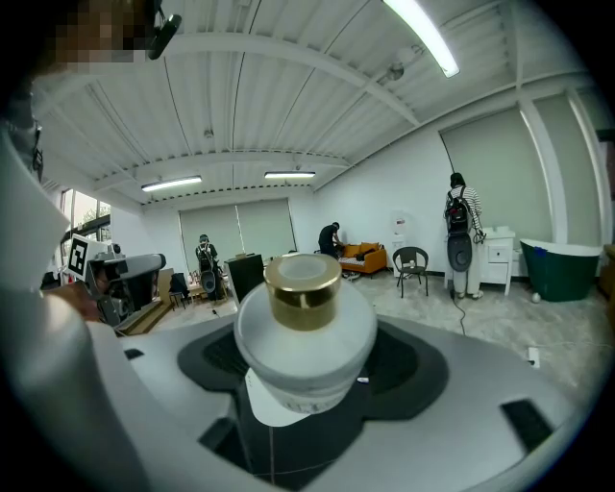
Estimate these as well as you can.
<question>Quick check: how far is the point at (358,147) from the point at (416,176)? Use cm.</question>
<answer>around 137.6 cm</answer>
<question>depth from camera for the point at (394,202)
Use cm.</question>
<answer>around 267.5 cm</answer>
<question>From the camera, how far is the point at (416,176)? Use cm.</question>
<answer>around 215.1 cm</answer>
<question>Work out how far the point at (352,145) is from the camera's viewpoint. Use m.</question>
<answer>around 2.641 m</answer>
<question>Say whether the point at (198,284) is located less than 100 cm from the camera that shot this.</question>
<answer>no</answer>
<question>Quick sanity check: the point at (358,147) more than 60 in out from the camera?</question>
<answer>yes</answer>
